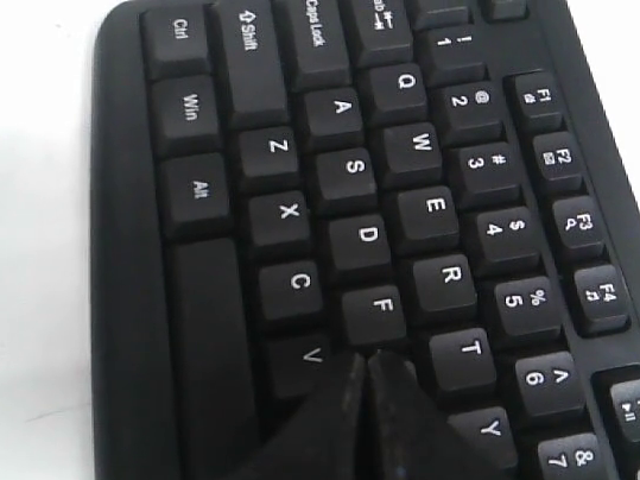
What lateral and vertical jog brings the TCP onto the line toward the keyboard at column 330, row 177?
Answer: 8 millimetres to the left, 41 millimetres up.
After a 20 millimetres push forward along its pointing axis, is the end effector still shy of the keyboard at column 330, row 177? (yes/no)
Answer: Yes.
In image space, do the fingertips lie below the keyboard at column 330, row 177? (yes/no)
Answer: Yes.
